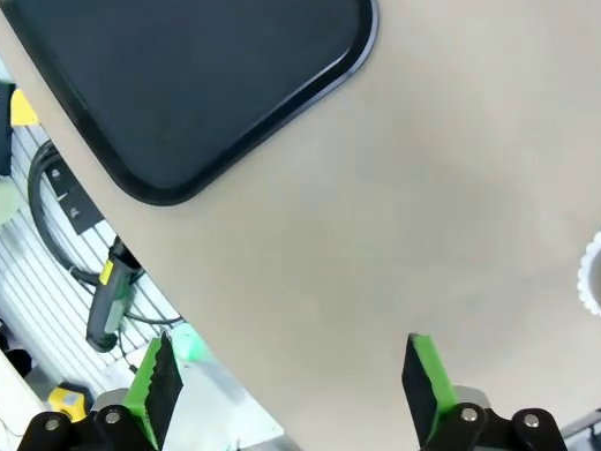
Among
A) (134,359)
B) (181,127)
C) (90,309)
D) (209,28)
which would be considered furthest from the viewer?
(134,359)

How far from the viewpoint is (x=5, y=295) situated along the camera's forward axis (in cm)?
65.0

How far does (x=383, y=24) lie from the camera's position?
0.28m

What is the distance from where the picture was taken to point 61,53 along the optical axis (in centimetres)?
32.2

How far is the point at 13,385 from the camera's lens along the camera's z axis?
0.63 metres

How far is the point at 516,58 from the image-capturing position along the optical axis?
0.863ft

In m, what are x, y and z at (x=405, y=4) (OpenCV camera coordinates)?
(0.076, -0.159, 0.266)

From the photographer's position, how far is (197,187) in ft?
1.09

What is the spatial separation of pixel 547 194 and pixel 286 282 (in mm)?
231

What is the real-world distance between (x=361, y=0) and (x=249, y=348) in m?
0.32

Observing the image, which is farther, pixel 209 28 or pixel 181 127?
pixel 181 127

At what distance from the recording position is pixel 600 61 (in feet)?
0.81

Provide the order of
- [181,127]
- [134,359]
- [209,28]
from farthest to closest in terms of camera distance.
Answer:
[134,359], [181,127], [209,28]

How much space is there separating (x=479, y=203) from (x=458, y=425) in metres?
0.25

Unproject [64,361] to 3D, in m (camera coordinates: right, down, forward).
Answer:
(-0.440, 0.254, 0.666)

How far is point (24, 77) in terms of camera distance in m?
0.34

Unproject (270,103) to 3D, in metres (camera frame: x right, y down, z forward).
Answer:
(-0.022, -0.092, 0.305)

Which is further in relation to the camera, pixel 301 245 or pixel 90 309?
pixel 90 309

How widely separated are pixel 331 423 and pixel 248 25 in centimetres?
38.7

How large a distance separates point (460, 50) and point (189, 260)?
0.29m

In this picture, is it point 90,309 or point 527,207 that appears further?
point 90,309

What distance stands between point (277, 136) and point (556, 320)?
29.3 cm

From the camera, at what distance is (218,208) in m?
0.35
